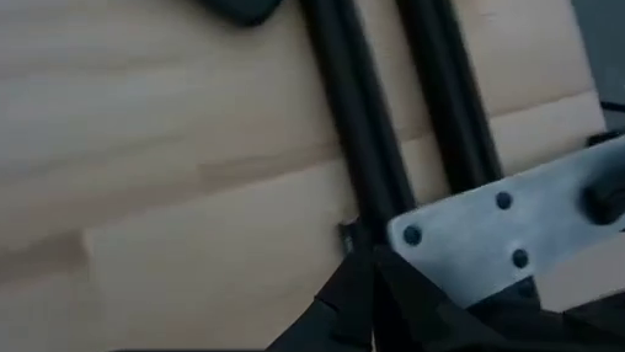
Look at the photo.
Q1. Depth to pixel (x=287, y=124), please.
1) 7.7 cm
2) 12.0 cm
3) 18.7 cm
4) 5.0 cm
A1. 3)

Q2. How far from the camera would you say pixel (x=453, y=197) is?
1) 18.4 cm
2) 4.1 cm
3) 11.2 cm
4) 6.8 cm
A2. 1)

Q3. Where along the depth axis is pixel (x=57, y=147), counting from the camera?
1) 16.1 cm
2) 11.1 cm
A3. 1)

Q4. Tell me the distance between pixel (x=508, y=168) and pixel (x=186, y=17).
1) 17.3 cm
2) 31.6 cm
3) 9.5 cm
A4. 1)

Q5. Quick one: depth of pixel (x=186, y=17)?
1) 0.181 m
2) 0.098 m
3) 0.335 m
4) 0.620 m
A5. 1)

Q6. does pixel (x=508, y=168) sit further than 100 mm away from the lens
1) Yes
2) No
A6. 1)

